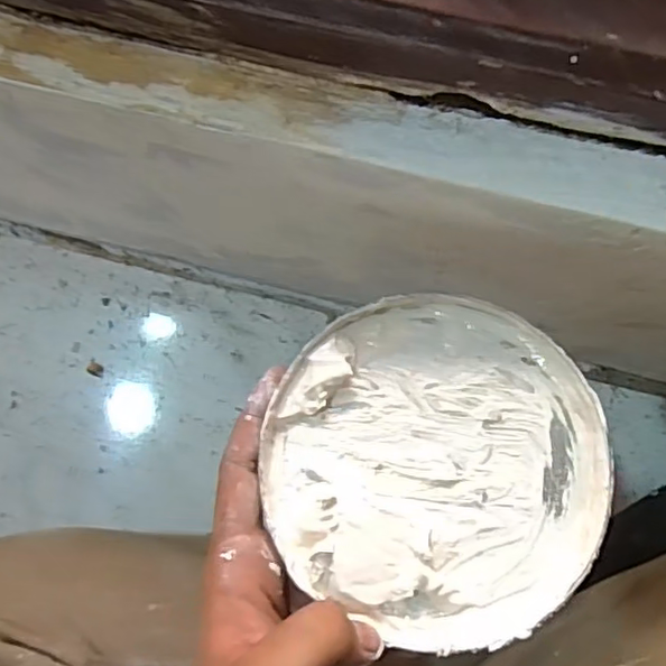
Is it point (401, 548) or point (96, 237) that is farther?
point (96, 237)

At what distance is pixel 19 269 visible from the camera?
593mm

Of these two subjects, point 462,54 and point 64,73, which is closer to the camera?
point 462,54

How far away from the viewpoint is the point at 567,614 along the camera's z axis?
0.439 metres

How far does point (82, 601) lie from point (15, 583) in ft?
0.119

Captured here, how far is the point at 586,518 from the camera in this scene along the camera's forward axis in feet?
0.962

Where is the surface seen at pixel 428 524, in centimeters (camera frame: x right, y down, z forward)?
(4.2, 8.3, 30.0)

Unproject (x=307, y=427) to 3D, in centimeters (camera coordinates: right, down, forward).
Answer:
(-1.2, 4.5, 32.8)

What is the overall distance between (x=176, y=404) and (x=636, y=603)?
363 millimetres

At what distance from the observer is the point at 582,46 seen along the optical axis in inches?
9.94

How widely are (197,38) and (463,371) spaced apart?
196 mm

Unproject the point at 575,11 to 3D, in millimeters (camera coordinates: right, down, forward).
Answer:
(94, -124, 255)

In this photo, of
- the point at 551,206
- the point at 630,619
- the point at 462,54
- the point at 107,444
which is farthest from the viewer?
the point at 107,444

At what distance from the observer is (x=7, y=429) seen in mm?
565

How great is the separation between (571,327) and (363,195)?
29.1 centimetres

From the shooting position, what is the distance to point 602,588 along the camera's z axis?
441mm

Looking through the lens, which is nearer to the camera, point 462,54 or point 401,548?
point 462,54

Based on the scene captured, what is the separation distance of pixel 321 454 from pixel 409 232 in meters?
0.128

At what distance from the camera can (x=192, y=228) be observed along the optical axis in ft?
1.574

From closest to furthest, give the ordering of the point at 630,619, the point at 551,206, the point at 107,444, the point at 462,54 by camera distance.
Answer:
1. the point at 462,54
2. the point at 551,206
3. the point at 630,619
4. the point at 107,444

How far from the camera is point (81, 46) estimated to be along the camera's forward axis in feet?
0.988

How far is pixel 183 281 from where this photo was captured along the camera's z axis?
1.926 feet
